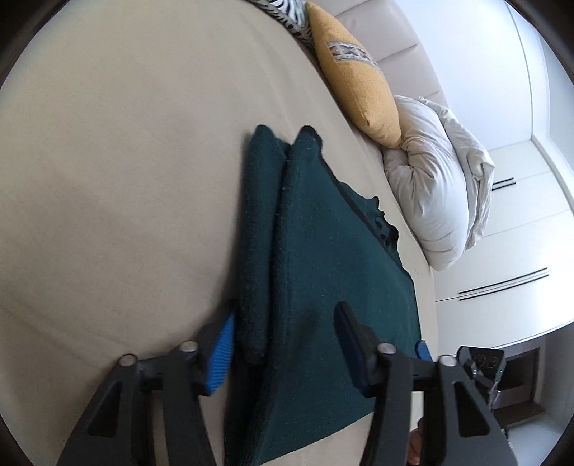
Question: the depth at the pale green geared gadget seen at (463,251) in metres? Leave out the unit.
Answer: Not visible

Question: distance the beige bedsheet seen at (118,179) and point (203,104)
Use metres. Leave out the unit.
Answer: 0.079

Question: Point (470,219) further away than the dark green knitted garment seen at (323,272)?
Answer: Yep

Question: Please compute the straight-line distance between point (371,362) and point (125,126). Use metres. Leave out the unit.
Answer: 0.150

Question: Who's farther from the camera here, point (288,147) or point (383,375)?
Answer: point (288,147)

